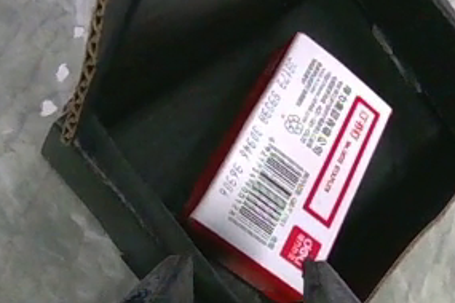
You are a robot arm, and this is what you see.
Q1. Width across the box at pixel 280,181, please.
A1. approx. 3.9cm

